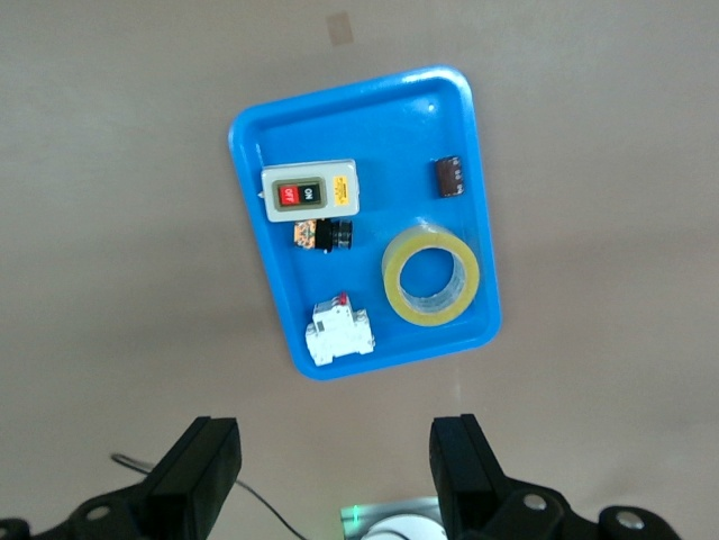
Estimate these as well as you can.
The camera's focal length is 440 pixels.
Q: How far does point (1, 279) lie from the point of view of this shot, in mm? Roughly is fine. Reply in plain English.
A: Maybe 518 millimetres.
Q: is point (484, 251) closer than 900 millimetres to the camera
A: Yes
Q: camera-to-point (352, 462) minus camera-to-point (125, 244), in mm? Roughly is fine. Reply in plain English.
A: Roughly 114 millimetres.
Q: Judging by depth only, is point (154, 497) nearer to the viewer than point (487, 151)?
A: Yes
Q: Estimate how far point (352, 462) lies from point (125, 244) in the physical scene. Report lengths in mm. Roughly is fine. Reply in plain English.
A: 422 millimetres
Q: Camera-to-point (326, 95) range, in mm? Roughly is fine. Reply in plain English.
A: Depth: 455 millimetres.
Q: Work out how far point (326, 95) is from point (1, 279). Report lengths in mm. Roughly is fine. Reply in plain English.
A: 445 millimetres or so.
